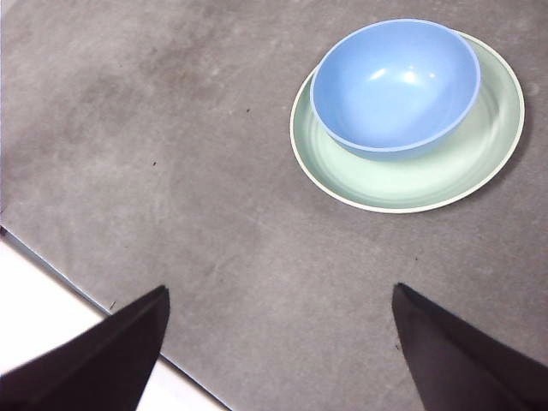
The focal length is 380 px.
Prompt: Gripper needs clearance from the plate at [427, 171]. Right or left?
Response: Left.

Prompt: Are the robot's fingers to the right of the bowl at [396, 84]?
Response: Nope.

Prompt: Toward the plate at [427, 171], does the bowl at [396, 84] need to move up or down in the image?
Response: Down.

